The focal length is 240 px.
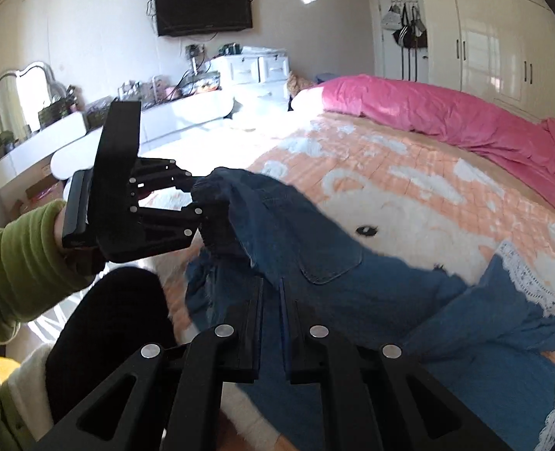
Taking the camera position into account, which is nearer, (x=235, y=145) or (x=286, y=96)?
(x=235, y=145)

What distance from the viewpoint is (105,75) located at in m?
0.992

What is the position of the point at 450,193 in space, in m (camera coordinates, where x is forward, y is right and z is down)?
(0.359, 0.328, -0.060)

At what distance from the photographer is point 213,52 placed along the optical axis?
4.542 ft

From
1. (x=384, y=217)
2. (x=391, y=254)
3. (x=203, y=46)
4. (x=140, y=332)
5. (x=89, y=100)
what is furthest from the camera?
(x=203, y=46)

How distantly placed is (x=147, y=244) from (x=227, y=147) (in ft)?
1.576

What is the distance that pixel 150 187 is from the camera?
22.0 centimetres

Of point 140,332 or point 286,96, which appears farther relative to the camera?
point 286,96

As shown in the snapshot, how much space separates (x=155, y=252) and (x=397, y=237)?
28.5 cm

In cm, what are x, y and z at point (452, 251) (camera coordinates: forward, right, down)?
(25.4, 23.4, 3.4)

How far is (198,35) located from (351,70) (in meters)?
1.930

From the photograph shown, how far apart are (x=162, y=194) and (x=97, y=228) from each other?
298 mm

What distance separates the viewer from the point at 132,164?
125 millimetres

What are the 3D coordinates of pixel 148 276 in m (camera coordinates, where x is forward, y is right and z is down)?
(0.274, -0.168, 0.067)

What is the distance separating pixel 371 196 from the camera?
0.370 meters

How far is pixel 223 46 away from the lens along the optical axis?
1382mm

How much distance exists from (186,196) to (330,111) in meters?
0.779

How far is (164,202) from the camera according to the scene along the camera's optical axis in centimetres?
39.9

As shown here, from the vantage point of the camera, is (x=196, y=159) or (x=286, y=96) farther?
(x=286, y=96)

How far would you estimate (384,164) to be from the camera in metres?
0.467

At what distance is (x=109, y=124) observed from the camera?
11.9cm

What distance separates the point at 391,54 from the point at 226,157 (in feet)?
10.819

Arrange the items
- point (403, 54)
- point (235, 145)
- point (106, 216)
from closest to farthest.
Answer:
point (106, 216)
point (235, 145)
point (403, 54)
